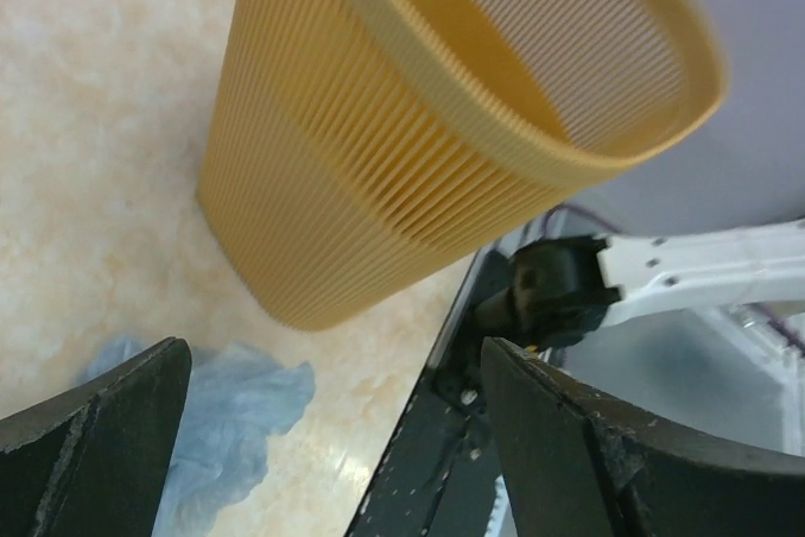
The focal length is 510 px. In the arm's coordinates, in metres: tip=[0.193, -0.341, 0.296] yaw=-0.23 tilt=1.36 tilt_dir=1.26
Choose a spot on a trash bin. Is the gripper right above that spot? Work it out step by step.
Trash bin: pixel (420, 118)
Spot straight below the gripper: (205, 455)
Offset right in the image ≈ 0.041 m
Offset up in the image ≈ 0.111 m
Image right, in the arm's axes = (cos(yaw), sin(yaw)) = (cos(-0.23), sin(-0.23)) = (0.974, -0.228)
Image up, in the arm's axes = (-sin(yaw), cos(yaw)) = (0.228, 0.974)
Move = offset right × image right + offset up × image up = 0.041 × (0.974, -0.228) + 0.111 × (0.228, 0.974) = (0.065, 0.099) m
New position = tip + move = (0.193, -0.341) + (0.065, 0.099) = (0.258, -0.242) m
Length of the move = √(0.065² + 0.099²) = 0.118 m
Lined up (within 0.02 m)? 0.118 ≥ 0.02, so no
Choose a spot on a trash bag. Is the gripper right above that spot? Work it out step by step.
Trash bag: pixel (249, 395)
Spot straight below the gripper: (205, 455)
Offset right in the image ≈ 0.019 m
Offset up in the image ≈ 0.035 m
Image right, in the arm's axes = (cos(yaw), sin(yaw)) = (cos(-0.23), sin(-0.23)) = (0.974, -0.228)
Image up, in the arm's axes = (-sin(yaw), cos(yaw)) = (0.228, 0.974)
Move = offset right × image right + offset up × image up = 0.019 × (0.974, -0.228) + 0.035 × (0.228, 0.974) = (0.026, 0.030) m
New position = tip + move = (0.193, -0.341) + (0.026, 0.030) = (0.219, -0.311) m
Length of the move = √(0.026² + 0.030²) = 0.040 m
Lined up (within 0.02 m)? 0.040 ≥ 0.02, so no
